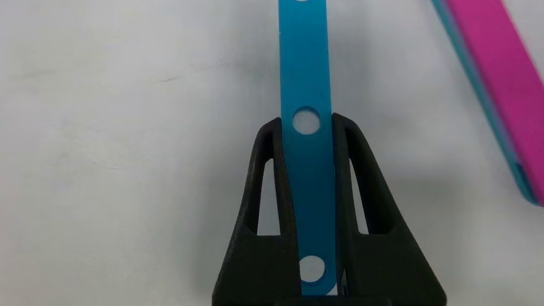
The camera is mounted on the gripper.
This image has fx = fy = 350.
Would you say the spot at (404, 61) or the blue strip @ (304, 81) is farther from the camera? the spot at (404, 61)
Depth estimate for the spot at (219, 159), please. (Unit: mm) about 146 millimetres
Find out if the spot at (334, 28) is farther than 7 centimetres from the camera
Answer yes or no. yes
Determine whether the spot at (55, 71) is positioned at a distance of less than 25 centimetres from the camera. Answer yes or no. yes
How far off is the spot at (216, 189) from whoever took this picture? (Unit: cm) about 14.4 centimetres
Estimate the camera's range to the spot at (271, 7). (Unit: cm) about 15.5 centimetres
